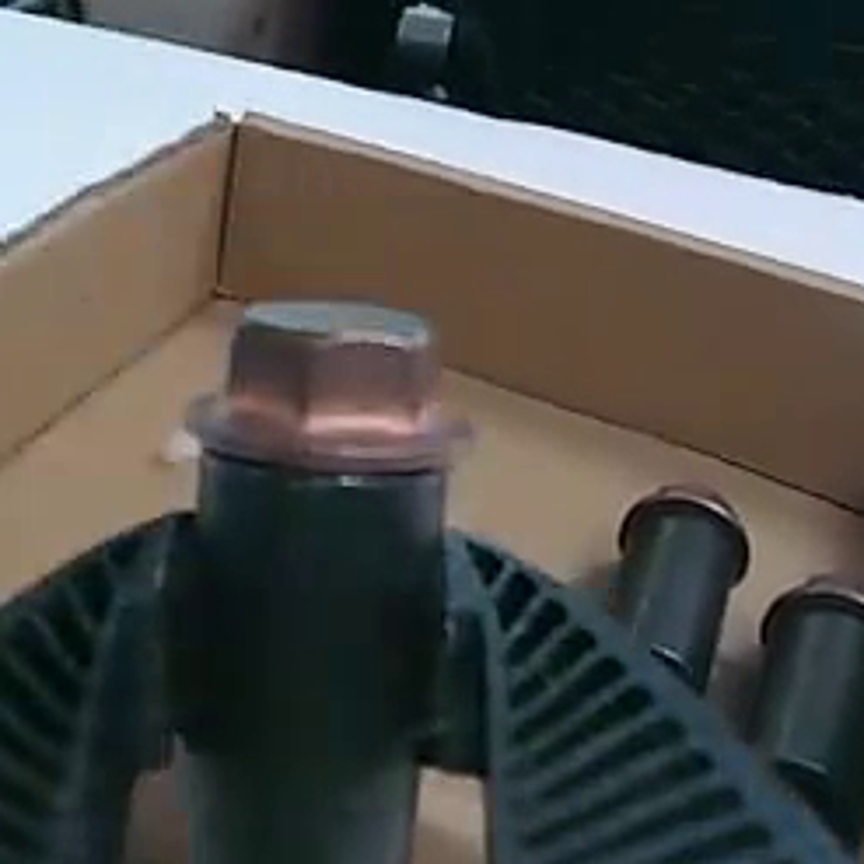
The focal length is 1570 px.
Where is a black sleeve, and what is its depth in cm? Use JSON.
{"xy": [302, 781], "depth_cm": 11.8}
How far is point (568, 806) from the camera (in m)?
0.09
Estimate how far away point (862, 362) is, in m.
0.27
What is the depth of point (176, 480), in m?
0.28
